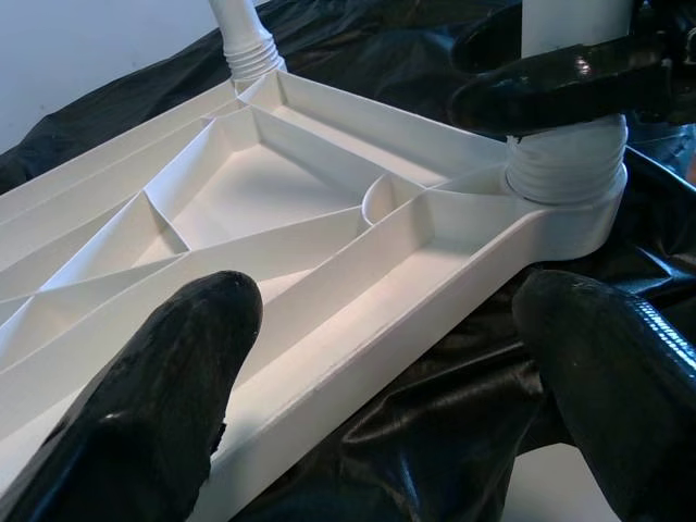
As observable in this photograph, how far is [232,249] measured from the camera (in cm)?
18.6

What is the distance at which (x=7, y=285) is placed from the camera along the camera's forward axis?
0.232m

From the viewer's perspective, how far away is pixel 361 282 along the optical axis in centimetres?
17.9

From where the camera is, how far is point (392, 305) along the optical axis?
0.564 ft

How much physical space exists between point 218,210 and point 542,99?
184 millimetres

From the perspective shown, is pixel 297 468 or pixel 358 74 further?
pixel 358 74

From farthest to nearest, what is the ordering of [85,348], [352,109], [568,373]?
[352,109] → [85,348] → [568,373]

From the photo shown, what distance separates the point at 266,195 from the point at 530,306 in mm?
185

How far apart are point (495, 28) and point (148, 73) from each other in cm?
49.0

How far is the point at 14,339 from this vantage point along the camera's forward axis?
0.619 ft

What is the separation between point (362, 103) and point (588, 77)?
5.92 inches

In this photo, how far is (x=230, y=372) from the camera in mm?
87

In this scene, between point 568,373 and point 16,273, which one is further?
point 16,273

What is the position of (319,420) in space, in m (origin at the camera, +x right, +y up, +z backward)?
(-0.011, -0.050, -0.139)

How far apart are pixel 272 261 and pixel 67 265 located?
11.3 centimetres

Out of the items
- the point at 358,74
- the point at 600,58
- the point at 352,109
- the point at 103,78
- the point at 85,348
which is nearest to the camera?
the point at 600,58

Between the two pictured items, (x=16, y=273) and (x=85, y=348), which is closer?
(x=85, y=348)

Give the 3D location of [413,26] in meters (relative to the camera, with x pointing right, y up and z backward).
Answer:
(0.055, 0.212, -0.395)

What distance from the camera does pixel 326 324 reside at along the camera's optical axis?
174 millimetres

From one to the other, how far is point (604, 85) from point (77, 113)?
20.70 inches

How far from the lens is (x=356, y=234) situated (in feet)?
0.622

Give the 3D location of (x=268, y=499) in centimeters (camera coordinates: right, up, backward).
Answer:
(-2.7, -7.6, -14.1)

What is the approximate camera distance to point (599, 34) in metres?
0.129
